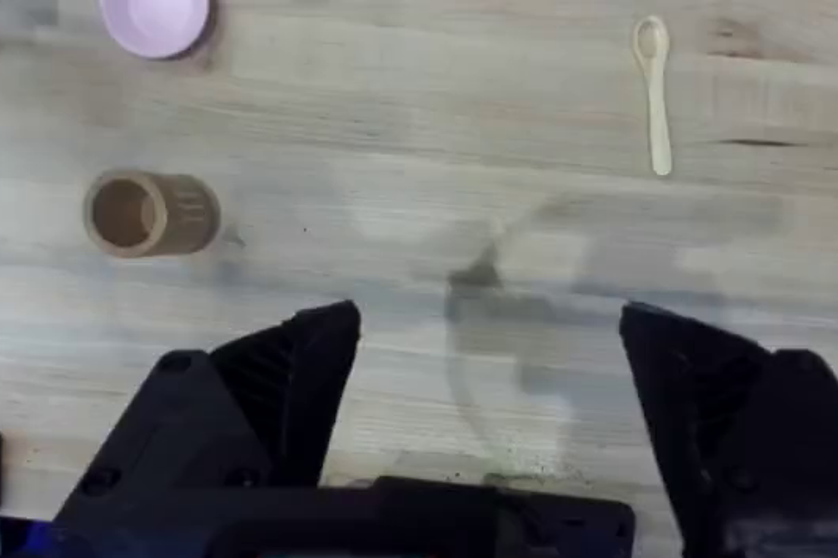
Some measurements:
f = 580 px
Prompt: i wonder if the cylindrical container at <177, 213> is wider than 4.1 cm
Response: yes

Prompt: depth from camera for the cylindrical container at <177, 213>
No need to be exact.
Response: 38 cm

